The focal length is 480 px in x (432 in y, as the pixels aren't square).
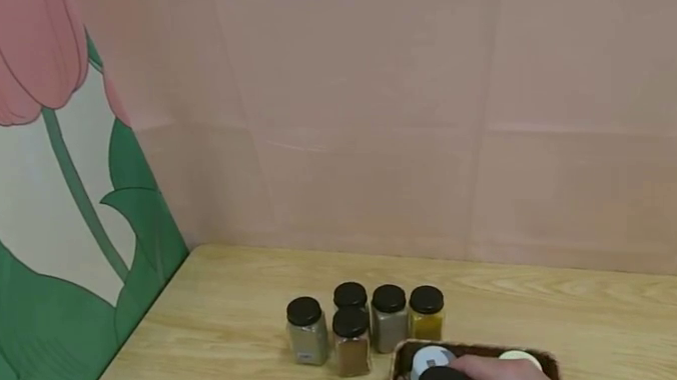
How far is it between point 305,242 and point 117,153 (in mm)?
329

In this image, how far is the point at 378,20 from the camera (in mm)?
562

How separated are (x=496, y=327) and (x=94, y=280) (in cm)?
55.7

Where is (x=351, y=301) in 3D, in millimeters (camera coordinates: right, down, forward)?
(18, 159, 605)

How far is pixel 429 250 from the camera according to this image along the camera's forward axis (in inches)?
31.32

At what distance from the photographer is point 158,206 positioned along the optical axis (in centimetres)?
78.4

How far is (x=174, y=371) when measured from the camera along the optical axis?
0.65m

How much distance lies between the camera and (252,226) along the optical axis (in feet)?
2.72

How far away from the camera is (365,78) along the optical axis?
612 mm

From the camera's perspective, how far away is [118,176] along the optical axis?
27.15 inches

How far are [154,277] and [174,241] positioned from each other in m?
0.09

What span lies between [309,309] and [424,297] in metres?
0.15

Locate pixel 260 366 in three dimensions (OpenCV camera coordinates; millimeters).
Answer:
(-106, 266, 645)

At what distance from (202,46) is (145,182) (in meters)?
0.25

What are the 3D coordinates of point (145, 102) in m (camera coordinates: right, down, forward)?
(-0.268, -0.134, 0.693)

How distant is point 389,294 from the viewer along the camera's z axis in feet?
1.96

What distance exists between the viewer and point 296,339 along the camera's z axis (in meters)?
0.61
